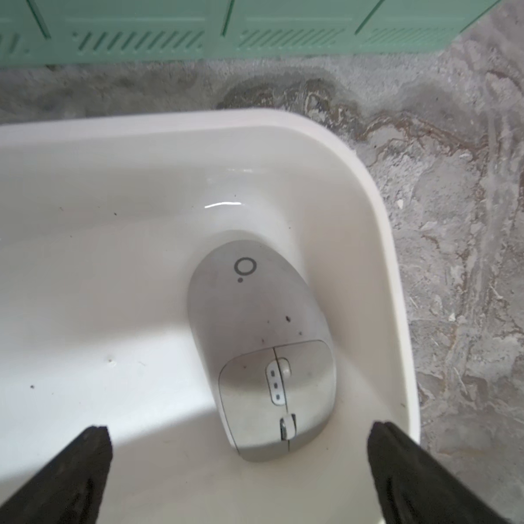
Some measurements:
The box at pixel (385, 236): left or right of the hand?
right
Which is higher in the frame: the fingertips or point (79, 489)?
the fingertips
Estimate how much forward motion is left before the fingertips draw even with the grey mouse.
3.8 cm
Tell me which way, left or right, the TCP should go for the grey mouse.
right
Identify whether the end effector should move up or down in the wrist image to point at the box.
up
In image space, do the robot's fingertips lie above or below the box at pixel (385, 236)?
below
